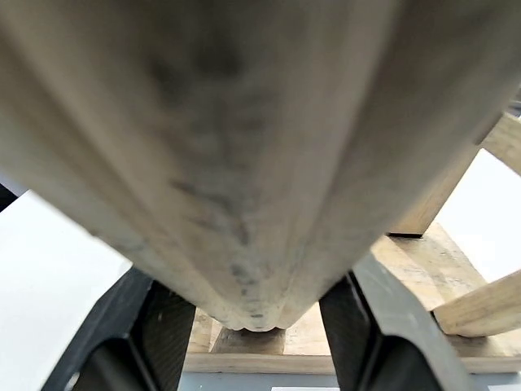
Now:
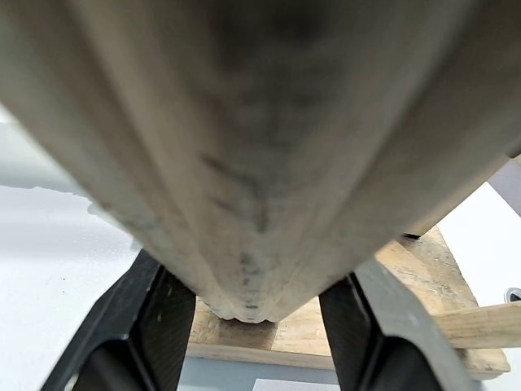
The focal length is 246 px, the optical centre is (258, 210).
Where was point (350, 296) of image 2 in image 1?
on the gripper
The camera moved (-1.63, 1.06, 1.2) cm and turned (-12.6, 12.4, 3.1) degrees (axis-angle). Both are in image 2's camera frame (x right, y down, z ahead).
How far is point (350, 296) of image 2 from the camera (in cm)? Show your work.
In image 1: it moves with the camera, so can't triangulate
Estimated depth ≈ 6.3 cm
